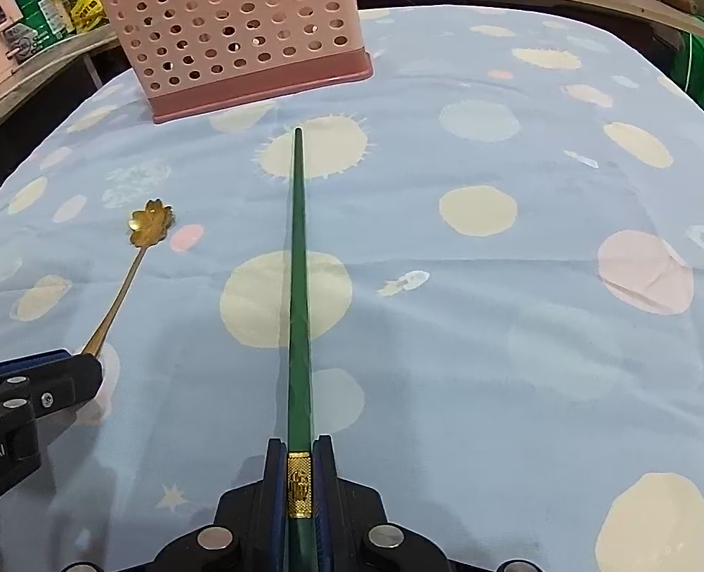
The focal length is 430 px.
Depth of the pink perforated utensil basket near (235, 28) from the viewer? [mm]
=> 271 mm
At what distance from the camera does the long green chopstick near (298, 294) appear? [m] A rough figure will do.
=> 0.16 m
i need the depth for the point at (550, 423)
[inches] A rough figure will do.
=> 5 in
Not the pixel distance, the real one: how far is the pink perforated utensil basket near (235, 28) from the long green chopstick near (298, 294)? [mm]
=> 229 mm
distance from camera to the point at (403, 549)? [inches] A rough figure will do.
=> 3 in
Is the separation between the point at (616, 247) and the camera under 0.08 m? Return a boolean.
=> false
